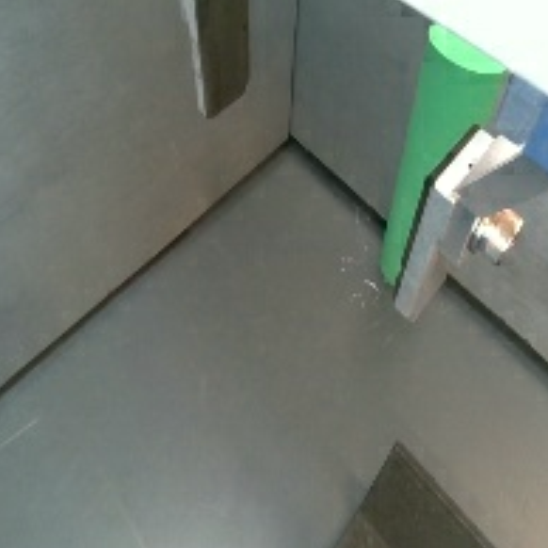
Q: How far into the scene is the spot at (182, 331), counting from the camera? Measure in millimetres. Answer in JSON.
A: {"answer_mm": 329}
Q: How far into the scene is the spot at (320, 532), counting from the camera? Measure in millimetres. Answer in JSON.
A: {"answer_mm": 265}
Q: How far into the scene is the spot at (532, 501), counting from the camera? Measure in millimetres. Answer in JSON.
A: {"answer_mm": 271}
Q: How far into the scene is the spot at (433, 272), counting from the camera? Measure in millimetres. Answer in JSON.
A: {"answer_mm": 125}
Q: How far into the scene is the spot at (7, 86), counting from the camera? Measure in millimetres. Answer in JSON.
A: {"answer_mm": 295}
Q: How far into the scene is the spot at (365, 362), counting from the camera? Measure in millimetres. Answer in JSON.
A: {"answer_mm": 315}
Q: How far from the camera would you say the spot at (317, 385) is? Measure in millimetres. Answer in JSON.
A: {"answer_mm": 308}
